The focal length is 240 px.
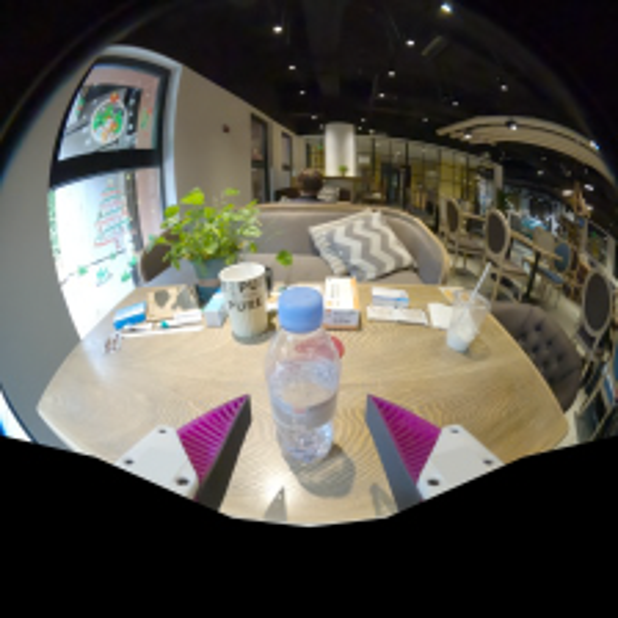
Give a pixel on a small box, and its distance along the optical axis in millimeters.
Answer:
[340,299], 512 millimeters

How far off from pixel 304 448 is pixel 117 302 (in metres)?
1.606

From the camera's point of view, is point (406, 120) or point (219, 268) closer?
point (219, 268)

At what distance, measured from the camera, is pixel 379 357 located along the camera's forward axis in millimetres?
426

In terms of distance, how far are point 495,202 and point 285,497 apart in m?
6.950

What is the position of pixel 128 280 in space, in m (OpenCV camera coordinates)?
(-1.264, -0.192, 1.305)

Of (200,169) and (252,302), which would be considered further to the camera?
(200,169)

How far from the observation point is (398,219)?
141.3 cm

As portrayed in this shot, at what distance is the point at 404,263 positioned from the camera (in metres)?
1.283

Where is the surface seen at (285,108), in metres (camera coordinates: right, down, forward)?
(-0.517, -4.114, 3.667)

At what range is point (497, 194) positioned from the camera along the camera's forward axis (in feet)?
13.563

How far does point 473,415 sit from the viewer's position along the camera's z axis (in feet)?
0.944

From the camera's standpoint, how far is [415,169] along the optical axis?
4.937m

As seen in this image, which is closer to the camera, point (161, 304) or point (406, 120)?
point (161, 304)

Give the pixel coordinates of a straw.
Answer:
[481,282]

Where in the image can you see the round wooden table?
[111,401]

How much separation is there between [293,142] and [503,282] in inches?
216.31

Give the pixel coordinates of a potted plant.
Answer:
(205, 230)

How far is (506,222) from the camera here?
156.4 cm

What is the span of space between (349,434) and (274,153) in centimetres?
506.2

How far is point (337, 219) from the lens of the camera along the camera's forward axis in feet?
4.816

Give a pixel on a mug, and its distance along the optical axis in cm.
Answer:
(246,296), 42.8 cm
